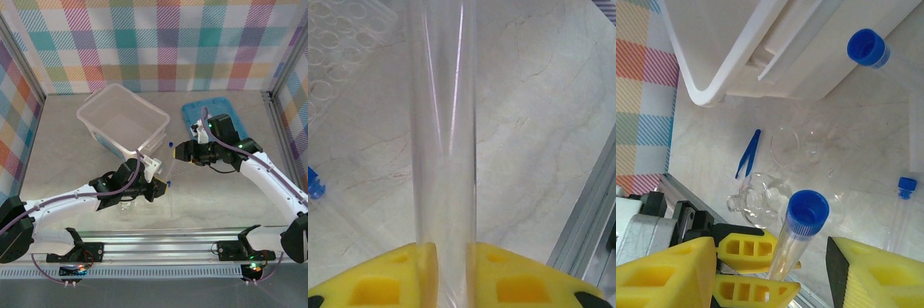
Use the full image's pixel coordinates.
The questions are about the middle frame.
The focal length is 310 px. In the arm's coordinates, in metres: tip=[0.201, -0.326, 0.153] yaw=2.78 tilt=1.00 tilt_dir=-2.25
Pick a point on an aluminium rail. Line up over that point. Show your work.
Aluminium rail: pixel (608, 212)
Where the gripper would land: (355, 282)
Offset right in the image ≈ 0.253 m
Offset up in the image ≈ 0.070 m
Image right, in the arm's axes = (cos(yaw), sin(yaw)) = (cos(2.78), sin(2.78)) = (-0.935, 0.354)
Image up, in the arm's axes = (-sin(yaw), cos(yaw)) = (-0.354, -0.935)
Move = offset right × image right + offset up × image up = 0.253 × (-0.935, 0.354) + 0.070 × (-0.354, -0.935) = (-0.261, 0.024) m
Goal = tip + move = (0.201, -0.326) + (-0.261, 0.024) = (-0.060, -0.302) m
Distance to move = √((-0.261)² + 0.024²) = 0.262 m
Already lined up (within 0.02 m)? 0.262 ≥ 0.02, so no
